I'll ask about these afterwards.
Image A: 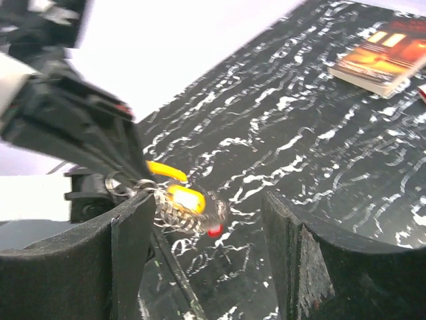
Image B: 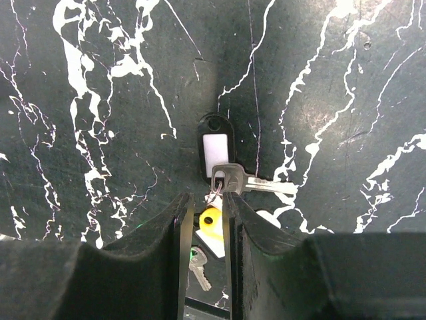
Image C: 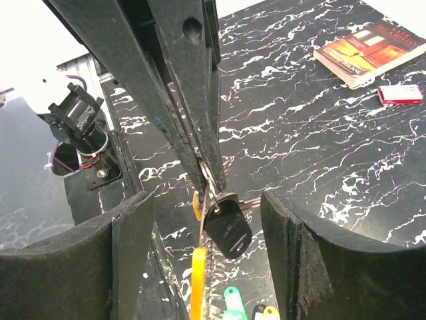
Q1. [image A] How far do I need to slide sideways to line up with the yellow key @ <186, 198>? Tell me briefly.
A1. 0.016 m left, approximately.

